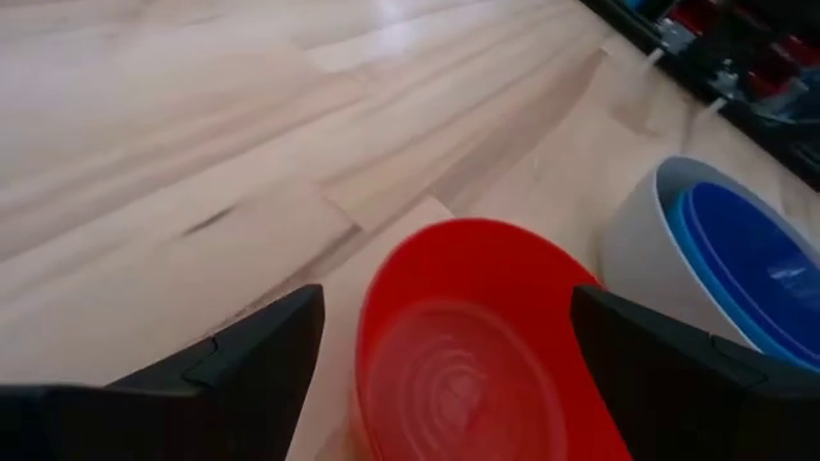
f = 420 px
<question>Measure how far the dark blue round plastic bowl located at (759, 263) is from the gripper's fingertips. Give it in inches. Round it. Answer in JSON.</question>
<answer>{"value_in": 11}</answer>
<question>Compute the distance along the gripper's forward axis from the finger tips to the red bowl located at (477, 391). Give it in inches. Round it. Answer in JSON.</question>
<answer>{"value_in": 2}</answer>
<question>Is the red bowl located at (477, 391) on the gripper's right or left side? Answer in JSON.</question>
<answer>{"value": "right"}</answer>
